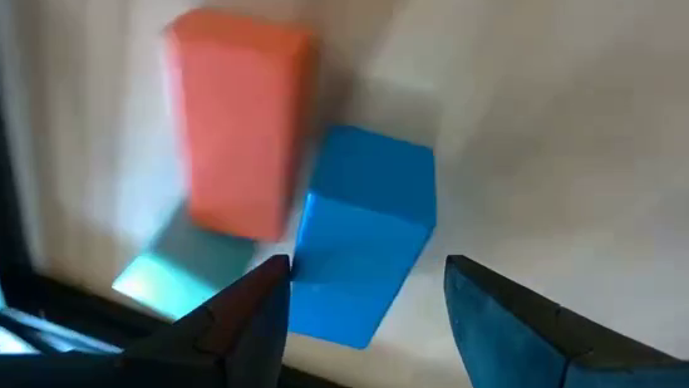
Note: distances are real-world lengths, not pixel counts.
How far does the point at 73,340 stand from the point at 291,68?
19.5cm

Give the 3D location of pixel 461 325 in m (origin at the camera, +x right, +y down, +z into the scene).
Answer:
(0.027, 0.031, 0.095)

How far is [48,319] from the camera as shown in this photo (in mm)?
193

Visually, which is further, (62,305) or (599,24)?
(62,305)

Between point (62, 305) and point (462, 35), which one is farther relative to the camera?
point (62, 305)

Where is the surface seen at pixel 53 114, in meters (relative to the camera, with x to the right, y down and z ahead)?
(-0.097, -0.026, 0.133)

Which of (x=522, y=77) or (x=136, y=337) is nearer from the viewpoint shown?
(x=522, y=77)

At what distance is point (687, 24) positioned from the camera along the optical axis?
8.7 cm

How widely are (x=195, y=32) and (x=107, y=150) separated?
0.234ft

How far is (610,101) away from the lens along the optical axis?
3.94 inches

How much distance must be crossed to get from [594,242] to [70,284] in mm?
235

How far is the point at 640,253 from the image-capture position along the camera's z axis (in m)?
0.13

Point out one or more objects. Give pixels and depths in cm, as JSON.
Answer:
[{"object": "blue block", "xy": [363, 231], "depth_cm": 9.9}, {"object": "red block", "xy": [239, 118], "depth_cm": 10.0}, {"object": "teal block", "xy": [176, 276], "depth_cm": 12.1}]

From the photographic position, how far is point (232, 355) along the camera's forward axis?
60mm

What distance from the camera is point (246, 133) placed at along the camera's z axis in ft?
0.34

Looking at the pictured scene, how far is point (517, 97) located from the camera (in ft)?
0.34

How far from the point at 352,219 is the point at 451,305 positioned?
0.110 feet

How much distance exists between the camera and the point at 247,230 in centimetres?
12.7
